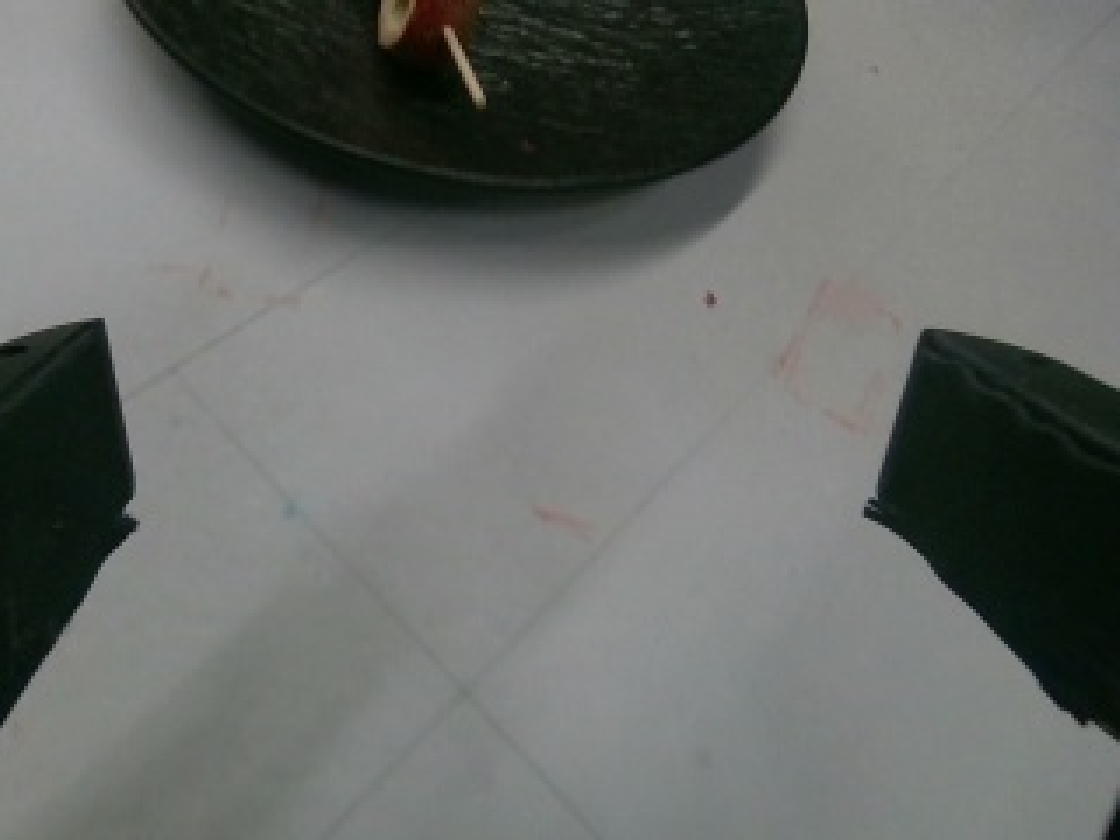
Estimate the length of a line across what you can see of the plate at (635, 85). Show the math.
Real span ≈ 15.3 cm
Edges: (218, 94), (789, 94)
Span in the image = 789 − 218 = 571 px
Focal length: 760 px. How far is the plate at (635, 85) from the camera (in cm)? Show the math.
Depth = focal length × real span / span in the image = 760 × 15.3 / 571 = 20.4 cm
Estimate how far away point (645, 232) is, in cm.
21.0
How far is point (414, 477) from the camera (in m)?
0.16
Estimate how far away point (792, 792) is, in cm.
14.5
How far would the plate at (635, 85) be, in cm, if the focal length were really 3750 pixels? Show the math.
Depth = focal length × real span / span in the image = 3750 × 15.3 / 571 = 100.5 cm
